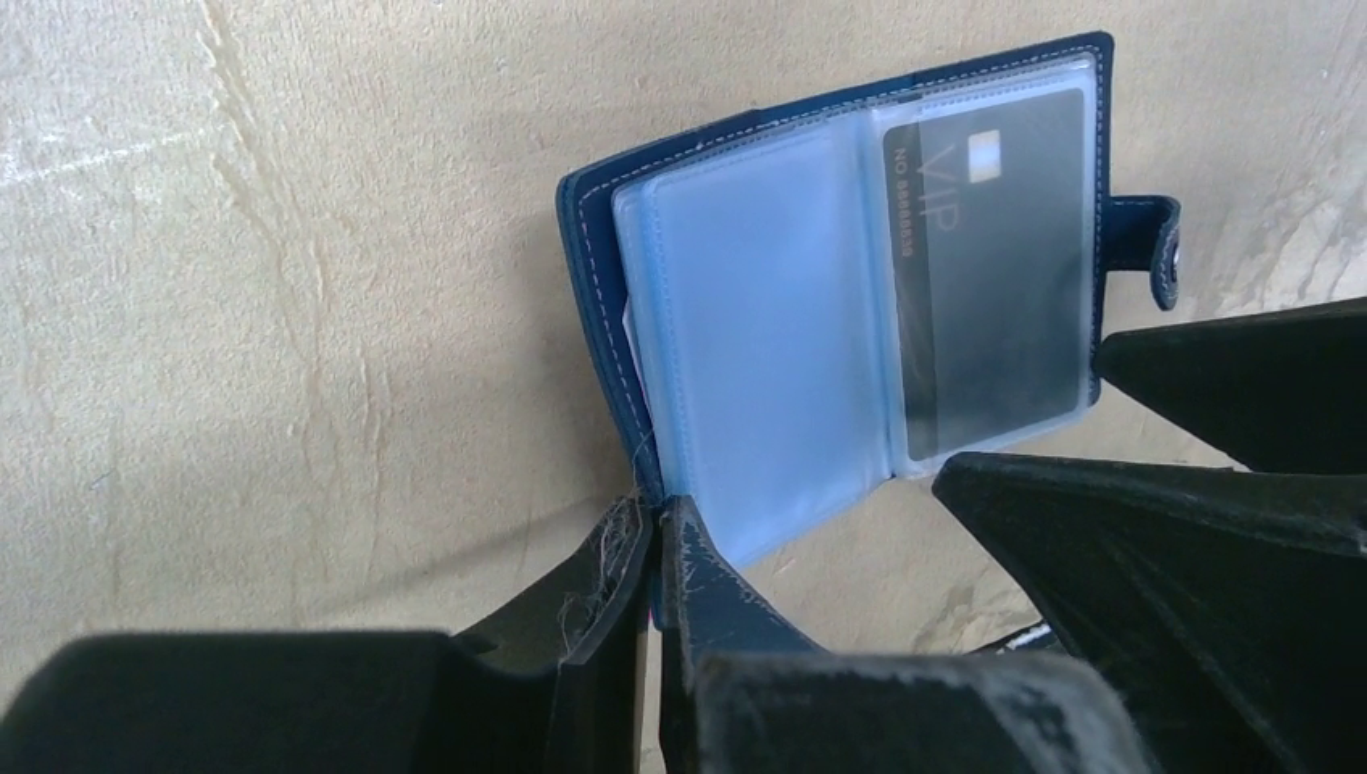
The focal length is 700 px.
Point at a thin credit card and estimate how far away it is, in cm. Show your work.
Position in the image: (988, 221)
Opposite edges: (983, 107), (1011, 430)
Span in the image = √((1011 − 983)² + (430 − 107)²) = 324 px
True span ≈ 8.2 cm
Distance from the camera = focal length × true span ÷ span in the image = 700 × 8.2 ÷ 324 = 17.7 cm
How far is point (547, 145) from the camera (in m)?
0.137
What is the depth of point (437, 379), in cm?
14.2
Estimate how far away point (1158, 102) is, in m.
0.199
